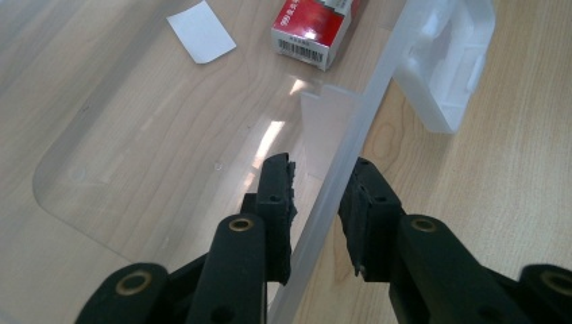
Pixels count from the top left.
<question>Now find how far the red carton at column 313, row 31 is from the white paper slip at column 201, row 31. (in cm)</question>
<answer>Just about 8.7 cm.</answer>
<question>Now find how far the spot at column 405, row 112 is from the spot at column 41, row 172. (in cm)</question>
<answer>Just about 23.8 cm.</answer>
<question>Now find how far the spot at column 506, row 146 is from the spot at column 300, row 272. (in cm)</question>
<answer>Just about 16.7 cm.</answer>
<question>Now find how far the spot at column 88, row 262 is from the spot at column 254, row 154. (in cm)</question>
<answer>Just about 11.4 cm.</answer>
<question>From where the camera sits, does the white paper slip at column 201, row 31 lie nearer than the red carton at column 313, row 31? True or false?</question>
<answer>false</answer>
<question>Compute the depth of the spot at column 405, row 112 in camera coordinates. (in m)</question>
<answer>0.187 m.</answer>
